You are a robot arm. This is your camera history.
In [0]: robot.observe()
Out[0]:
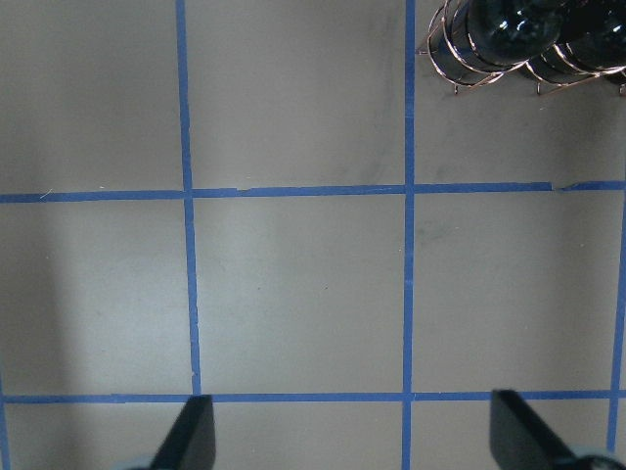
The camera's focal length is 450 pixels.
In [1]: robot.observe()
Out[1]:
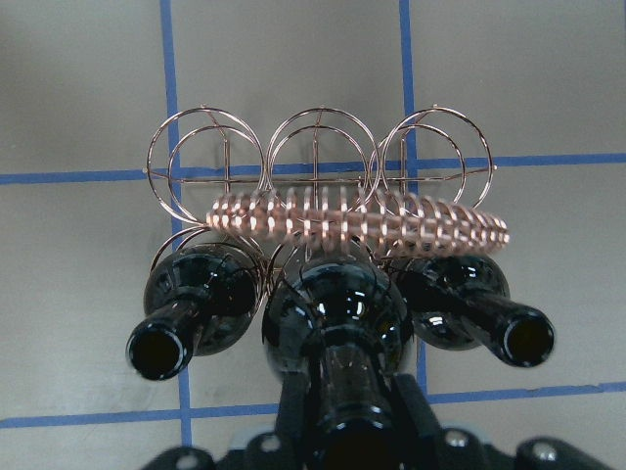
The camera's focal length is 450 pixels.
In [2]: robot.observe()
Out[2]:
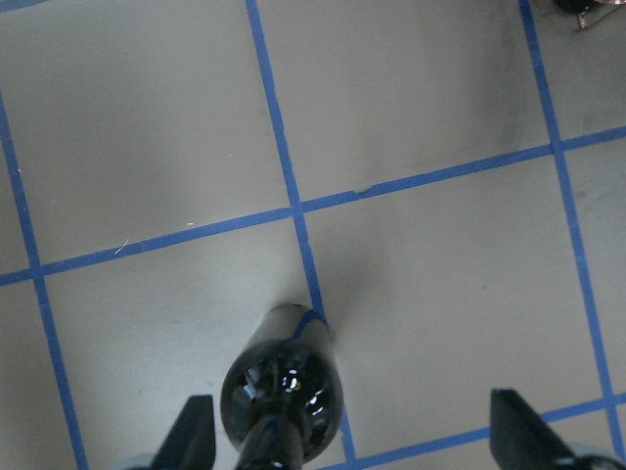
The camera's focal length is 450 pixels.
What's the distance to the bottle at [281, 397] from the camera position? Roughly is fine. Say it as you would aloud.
Twenty-four centimetres.

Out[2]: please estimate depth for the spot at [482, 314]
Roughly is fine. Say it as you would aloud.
Forty-one centimetres.

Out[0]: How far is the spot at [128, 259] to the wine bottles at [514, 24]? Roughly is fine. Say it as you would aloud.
Forty-four centimetres.

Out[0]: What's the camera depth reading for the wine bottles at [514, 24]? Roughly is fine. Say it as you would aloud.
Thirty-one centimetres.

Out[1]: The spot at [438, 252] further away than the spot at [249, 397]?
No.

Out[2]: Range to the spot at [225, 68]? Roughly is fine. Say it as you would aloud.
Forty-one centimetres.

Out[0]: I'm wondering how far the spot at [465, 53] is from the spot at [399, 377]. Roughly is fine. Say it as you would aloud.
Thirty-five centimetres.

